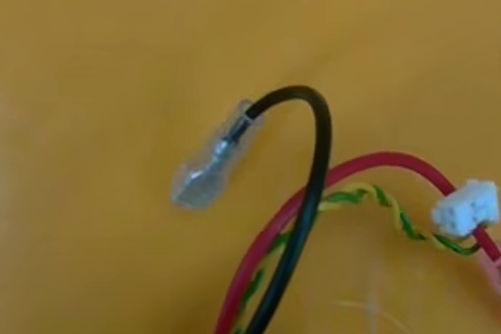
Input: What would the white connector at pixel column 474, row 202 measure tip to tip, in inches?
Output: 0.4
